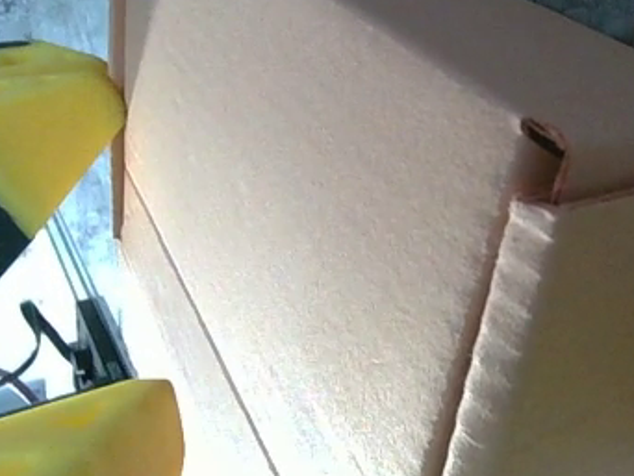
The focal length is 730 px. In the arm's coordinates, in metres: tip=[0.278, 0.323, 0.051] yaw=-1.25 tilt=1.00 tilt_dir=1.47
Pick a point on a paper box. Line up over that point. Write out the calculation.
Paper box: pixel (443, 236)
Where the gripper would land: (431, 409)
Gap right in the image: about 0.015 m
Gap up in the image: about 0.027 m
Image right, in the arm's axes = (cos(yaw), sin(yaw)) = (cos(-1.25), sin(-1.25)) = (0.315, -0.949)
Image up, in the arm's axes = (-sin(yaw), cos(yaw)) = (0.949, 0.315)
Move = gap right * image right + gap up * image up = 0.015 * (0.315, -0.949) + 0.027 * (0.949, 0.315) = (0.030, -0.006) m
Target = tip + move = (0.278, 0.323) + (0.030, -0.006) = (0.308, 0.317) m
Distance to move = sqrt(0.030^2 + (-0.006)^2) = 0.031 m
Lined up to begin with (within 0.02 m)? 0.031 >= 0.02, so no
